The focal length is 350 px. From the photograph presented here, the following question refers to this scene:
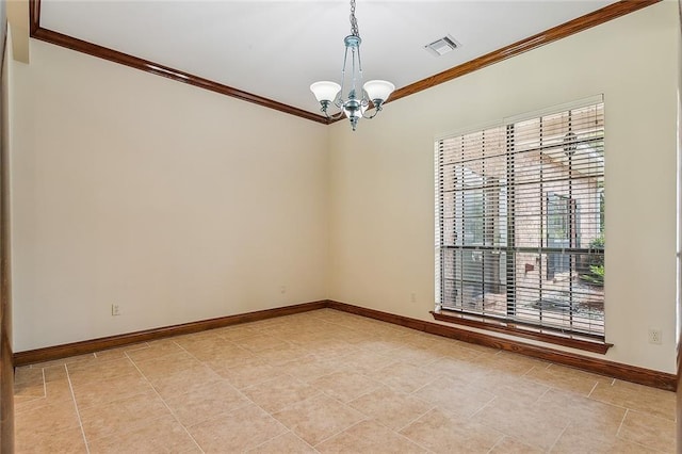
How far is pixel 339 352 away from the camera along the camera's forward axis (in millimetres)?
3475

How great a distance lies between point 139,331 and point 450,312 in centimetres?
336

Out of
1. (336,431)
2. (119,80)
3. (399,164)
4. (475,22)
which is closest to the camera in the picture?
(336,431)

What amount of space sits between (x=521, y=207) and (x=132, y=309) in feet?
13.4

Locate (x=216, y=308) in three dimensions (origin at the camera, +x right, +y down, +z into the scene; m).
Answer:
(-1.51, 0.99, 4.29)

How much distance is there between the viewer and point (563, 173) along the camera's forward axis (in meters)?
3.13

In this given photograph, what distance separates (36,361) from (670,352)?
5.13 meters

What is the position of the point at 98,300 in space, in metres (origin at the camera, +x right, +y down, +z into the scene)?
(-2.38, 0.72, 3.45)

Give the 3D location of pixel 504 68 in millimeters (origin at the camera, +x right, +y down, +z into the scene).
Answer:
(1645, -1591, 3535)

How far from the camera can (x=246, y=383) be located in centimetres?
274

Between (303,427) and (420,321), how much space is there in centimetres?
239

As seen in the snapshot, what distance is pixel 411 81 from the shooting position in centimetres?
419

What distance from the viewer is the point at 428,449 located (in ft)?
6.29

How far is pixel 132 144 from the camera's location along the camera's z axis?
3.68 meters

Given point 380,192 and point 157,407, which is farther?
point 380,192

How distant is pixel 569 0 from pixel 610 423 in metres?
3.04

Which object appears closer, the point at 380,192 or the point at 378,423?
the point at 378,423

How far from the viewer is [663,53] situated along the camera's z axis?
8.70ft

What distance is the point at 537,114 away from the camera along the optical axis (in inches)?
129

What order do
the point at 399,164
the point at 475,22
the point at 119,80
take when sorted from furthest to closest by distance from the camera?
the point at 399,164
the point at 119,80
the point at 475,22

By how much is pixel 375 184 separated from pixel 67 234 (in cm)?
346

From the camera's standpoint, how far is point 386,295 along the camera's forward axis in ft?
15.2

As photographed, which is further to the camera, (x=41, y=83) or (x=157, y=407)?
(x=41, y=83)
